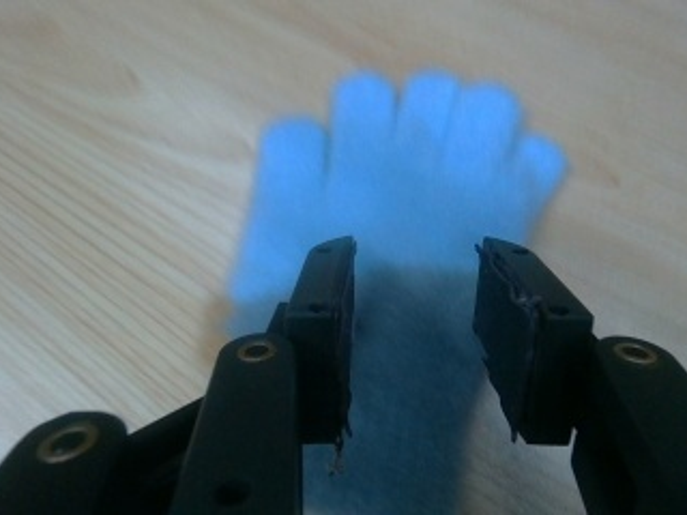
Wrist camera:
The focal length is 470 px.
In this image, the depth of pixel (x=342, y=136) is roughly 13.7 cm.
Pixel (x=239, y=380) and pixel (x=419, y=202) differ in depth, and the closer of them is pixel (x=239, y=380).
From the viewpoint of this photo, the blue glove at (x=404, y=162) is 13.0 cm away.
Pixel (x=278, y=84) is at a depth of 15.5 cm.
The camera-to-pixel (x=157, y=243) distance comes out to 13.2 cm.
